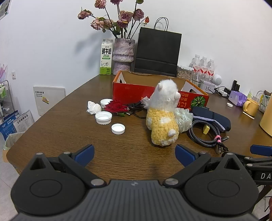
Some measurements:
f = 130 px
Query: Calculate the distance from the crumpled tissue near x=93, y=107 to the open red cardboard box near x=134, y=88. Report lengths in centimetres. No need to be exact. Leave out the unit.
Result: 13
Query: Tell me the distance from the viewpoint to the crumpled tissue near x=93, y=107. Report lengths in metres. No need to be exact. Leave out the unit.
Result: 0.33
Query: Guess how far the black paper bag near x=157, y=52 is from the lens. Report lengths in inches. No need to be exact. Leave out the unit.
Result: 27
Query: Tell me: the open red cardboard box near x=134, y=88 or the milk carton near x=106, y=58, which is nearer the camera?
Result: open red cardboard box
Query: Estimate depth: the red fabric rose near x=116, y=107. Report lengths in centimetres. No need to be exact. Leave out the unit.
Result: 33
